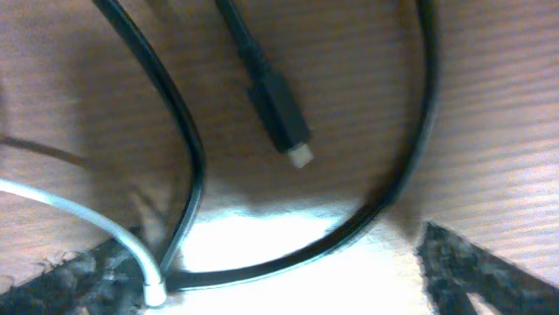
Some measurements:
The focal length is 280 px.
Input: What translation, sideways and vertical only, points the jaws at the black plug at x=271, y=94? (in centimeters) Tell me briefly.
Output: About 0.1 cm left and 5.4 cm up.
Input: How far should I advance the hand so its fingertips are level with the black plug at x=271, y=94? (in centimeters) Tell me briefly.
Output: About 0.8 cm.
